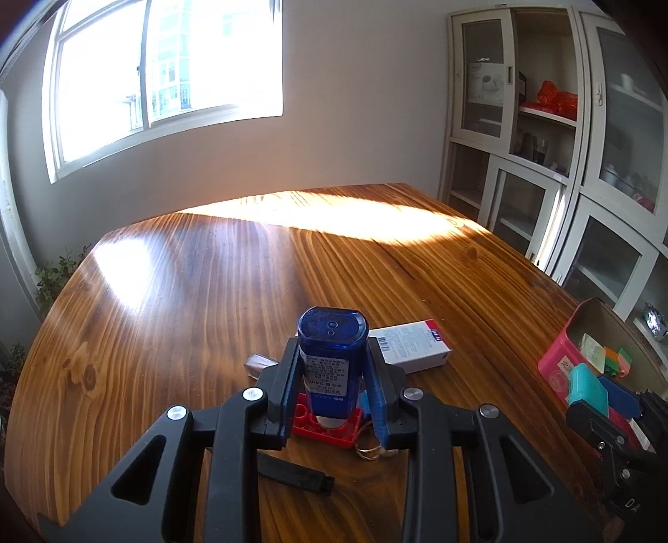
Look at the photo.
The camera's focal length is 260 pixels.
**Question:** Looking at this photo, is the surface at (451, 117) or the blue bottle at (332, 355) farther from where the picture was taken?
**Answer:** surface at (451, 117)

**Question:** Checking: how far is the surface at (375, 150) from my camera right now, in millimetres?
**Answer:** 1199

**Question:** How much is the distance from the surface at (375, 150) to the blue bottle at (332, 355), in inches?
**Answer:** 52.1

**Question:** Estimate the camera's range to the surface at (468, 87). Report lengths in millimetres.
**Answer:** 987

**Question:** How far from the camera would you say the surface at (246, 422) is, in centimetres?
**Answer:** 6.3

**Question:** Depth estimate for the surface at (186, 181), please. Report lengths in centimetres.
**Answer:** 100.4

